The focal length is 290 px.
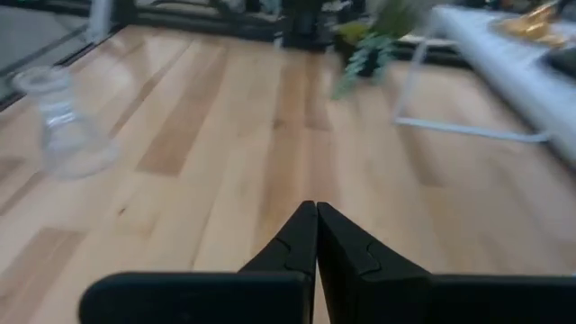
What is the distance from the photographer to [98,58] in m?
0.463

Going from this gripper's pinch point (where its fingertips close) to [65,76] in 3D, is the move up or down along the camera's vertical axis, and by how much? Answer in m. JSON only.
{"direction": "up", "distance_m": 0.096}

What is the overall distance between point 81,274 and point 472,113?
0.548 m

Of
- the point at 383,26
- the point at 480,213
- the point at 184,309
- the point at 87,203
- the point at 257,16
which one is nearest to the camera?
the point at 184,309

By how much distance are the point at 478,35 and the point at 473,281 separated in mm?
301

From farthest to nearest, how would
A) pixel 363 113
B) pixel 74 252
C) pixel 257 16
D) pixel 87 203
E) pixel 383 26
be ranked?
1. pixel 257 16
2. pixel 383 26
3. pixel 363 113
4. pixel 87 203
5. pixel 74 252

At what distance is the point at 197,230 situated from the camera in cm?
25.5

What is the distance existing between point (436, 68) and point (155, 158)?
0.565 m

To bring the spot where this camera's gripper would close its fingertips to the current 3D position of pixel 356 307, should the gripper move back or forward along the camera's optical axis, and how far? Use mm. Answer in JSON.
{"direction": "back", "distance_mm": 49}

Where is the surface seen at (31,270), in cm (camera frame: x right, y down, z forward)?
(-19.0, 7.8, 21.4)

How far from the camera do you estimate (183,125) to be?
0.363 m

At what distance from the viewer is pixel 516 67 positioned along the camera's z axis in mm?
210

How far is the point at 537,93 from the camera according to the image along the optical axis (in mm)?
180

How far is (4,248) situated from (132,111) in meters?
0.200

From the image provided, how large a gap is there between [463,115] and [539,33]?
214mm

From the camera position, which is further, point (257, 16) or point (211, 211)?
point (257, 16)

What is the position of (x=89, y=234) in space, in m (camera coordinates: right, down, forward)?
(-0.166, 0.058, 0.240)

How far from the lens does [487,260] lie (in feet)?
0.878

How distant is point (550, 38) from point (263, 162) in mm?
296

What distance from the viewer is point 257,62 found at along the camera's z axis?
0.521 meters

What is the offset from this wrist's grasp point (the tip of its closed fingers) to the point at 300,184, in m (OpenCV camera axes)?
(0.000, 0.003, 0.203)

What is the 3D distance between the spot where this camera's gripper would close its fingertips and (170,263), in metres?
0.172

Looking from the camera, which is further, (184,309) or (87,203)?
(87,203)

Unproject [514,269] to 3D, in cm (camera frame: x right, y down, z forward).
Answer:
(20.4, 9.6, 26.4)

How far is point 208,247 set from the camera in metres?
0.245

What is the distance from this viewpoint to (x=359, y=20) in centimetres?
51.2
